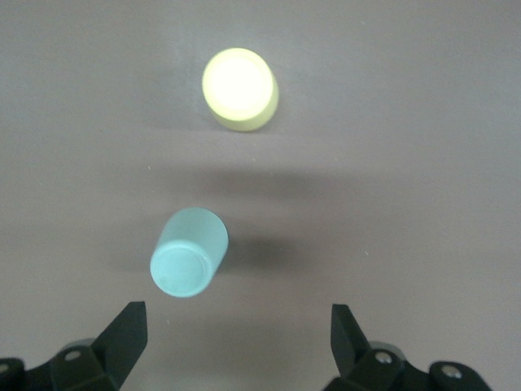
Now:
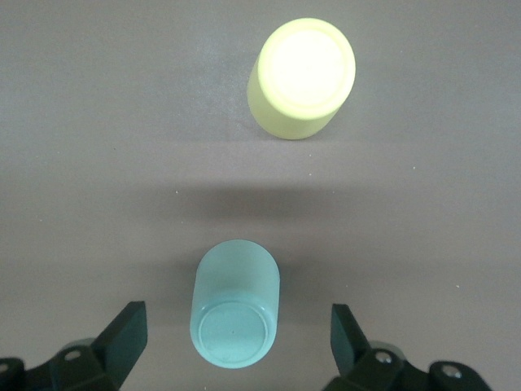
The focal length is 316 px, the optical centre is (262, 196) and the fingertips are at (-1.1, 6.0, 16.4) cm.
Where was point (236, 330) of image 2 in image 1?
[183, 270]
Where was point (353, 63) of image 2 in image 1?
[271, 78]
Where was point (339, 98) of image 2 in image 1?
[261, 106]
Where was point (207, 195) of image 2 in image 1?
[172, 171]
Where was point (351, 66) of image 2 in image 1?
[268, 83]
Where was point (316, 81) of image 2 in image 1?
[243, 93]
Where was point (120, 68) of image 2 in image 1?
[106, 67]
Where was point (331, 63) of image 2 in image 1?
[253, 80]
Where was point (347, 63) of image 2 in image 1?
[265, 81]
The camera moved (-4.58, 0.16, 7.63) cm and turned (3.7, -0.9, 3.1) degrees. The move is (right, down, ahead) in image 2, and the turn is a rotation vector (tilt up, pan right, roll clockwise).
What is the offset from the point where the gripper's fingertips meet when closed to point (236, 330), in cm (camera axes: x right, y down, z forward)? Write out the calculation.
Match in image 1: (183, 270)
Lens distortion: small
Without the rotation = (183, 270) rotated by (-3.7, 0.9, -3.1) degrees = (192, 296)
Disparity in x = 192 - 236 = -44 px
Pixels from centre = 192 - 262 = -70 px
Depth = (focal length × move right - pixels from centre × move ahead) / disparity = (316 × (-4.58) - (-70) × 7.63) / (-44) = (-1447.28 - (-534.1)) / (-44) = -913.18 / (-44) = 20.8 cm
Right of the camera = (x - centre x) × depth / focal length = (236 - 262) × 20.8 / 316 = -1.7 cm
Down from the camera = (y - centre y) × depth / focal length = (330 - 196) × 20.8 / 316 = 8.8 cm
Offset = (right, down, depth) - fingertips = (-1.7, 8.8, 20.8) - (-1.1, 6.0, 16.4) = (-0.6, 2.8, 4.4) cm
Between the fingers? no
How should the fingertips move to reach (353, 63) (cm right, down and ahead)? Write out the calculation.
Match in image 1: (271, 78)
Lens distortion: small
Without the rotation = (271, 78) rotated by (-3.7, 0.9, -3.1) degrees = (270, 100)
Disparity in x = 270 - 353 = -83 px
Pixels from centre = 270 - 262 = 8 px
Depth = (focal length × move right - pixels from centre × move ahead) / disparity = (316 × (-4.58) - 8 × 7.63) / (-83) = (-1447.28 - 61.04) / (-83) = -1508.32 / (-83) = 18.2 cm
Right of the camera ≈ 5.3 cm
Down from the camera ≈ -7.8 cm
Offset = (right, down, depth) - fingertips = (5.3, -7.8, 18.2) - (-1.1, 6.0, 16.4) = (6.4, -13.8, 1.8) cm
Between the fingers? no
